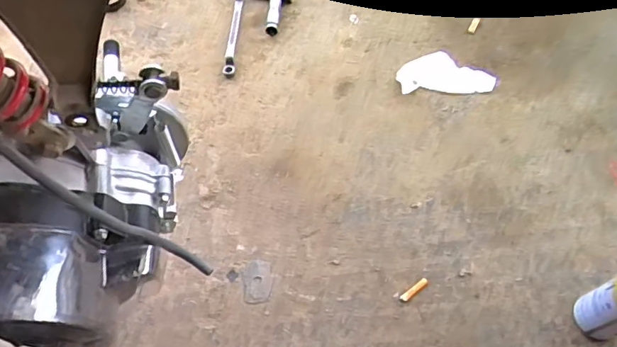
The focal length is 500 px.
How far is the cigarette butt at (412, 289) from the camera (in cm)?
61.0
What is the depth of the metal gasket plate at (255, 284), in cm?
62.5
